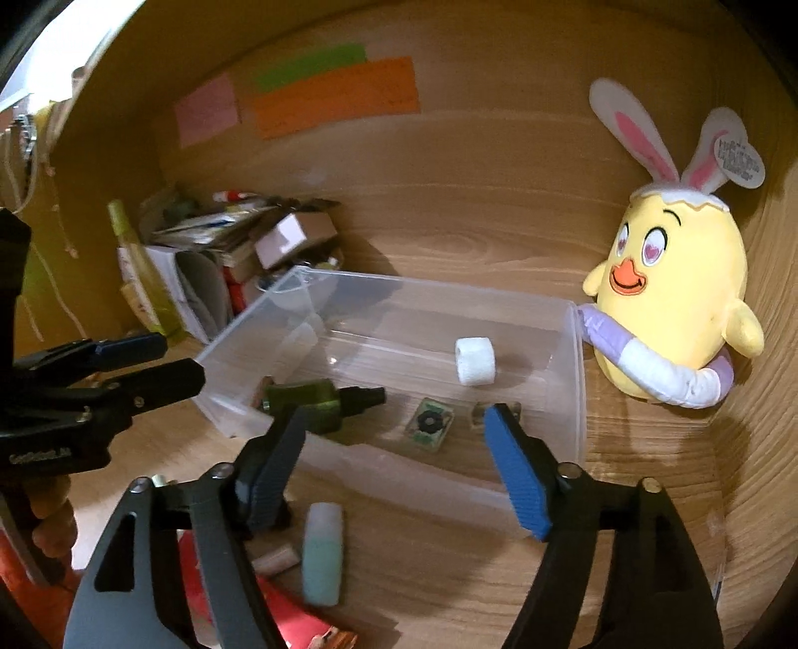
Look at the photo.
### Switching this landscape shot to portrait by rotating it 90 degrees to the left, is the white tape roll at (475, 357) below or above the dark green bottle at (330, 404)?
above

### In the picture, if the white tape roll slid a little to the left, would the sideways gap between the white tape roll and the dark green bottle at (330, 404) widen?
no

